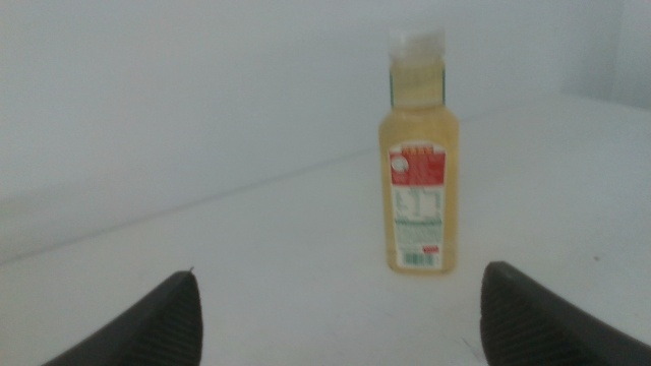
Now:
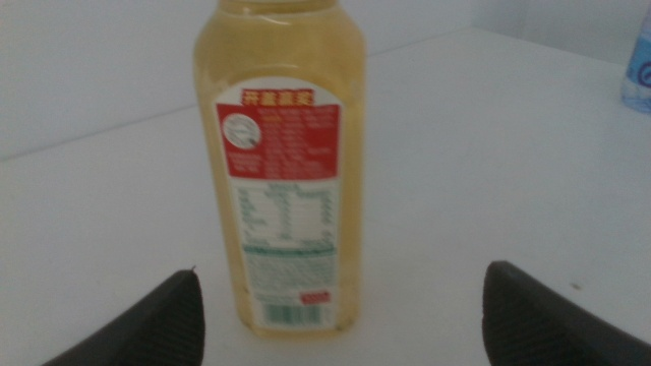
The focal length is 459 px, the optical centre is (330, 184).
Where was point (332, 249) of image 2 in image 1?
[440, 222]
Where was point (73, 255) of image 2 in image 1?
[296, 235]
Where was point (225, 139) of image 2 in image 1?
[391, 167]
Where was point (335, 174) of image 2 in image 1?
[442, 183]
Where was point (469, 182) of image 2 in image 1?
[535, 203]
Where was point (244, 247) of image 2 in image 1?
[395, 220]
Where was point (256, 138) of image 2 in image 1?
[406, 167]
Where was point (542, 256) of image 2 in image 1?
[576, 245]
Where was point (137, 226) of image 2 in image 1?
[326, 222]
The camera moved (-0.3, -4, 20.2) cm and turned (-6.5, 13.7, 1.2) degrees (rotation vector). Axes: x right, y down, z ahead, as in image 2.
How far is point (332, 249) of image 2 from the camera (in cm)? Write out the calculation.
In image 1: (440, 222)
Lens distortion: small
Corrected for the turn = (440, 222) rotated by (6.5, -13.7, -1.2) degrees = (328, 168)
Disparity in y = 168 - 249 = -81 px
Pixels from centre = 168 - 184 = -16 px
Depth = (focal length * move down - pixels from centre * move ahead) / disparity = (459 * (-4) - (-16) * 20.2) / (-81) = (-1836 - (-323.2)) / (-81) = -1512.8 / (-81) = 18.7 cm
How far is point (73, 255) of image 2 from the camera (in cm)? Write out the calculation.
In image 1: (296, 235)
Lens distortion: small
Corrected for the turn = (296, 235) rotated by (6.5, -13.7, -1.2) degrees = (183, 186)
Disparity in x = 183 - 73 = 110 px
Pixels from centre = 183 - 330 = -147 px
Depth = (focal length * move right - pixels from centre * move ahead) / disparity = (459 * (-0.3) - (-147) * 20.2) / 110 = (-137.7 - (-2969.4)) / 110 = 2831.7 / 110 = 25.7 cm
